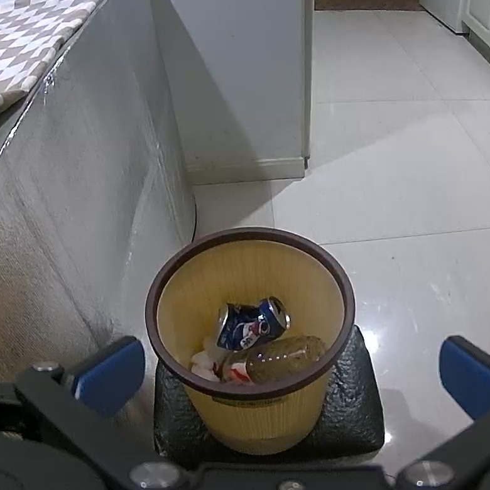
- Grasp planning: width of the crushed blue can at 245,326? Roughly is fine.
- 59 mm
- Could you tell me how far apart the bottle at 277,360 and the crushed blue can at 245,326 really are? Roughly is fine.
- 66 mm
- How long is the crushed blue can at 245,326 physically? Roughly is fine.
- 106 mm
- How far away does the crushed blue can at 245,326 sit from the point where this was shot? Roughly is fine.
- 654 mm
